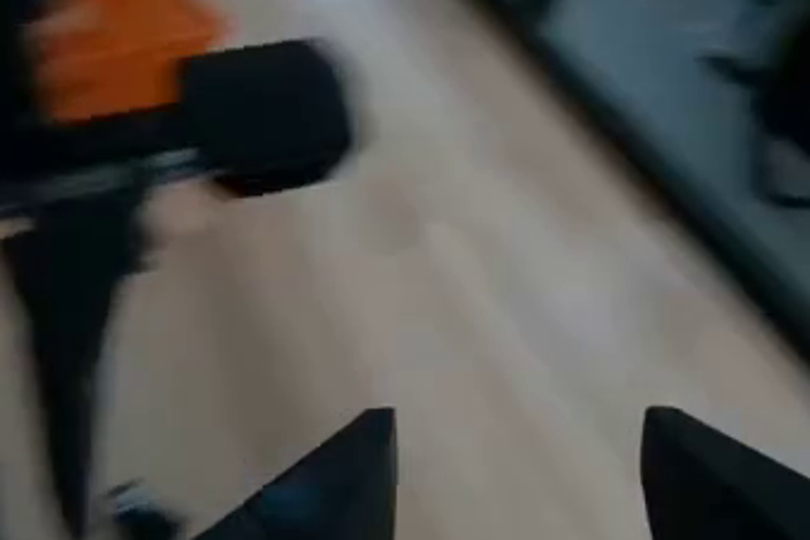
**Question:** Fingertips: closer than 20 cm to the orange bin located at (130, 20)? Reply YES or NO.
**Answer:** NO

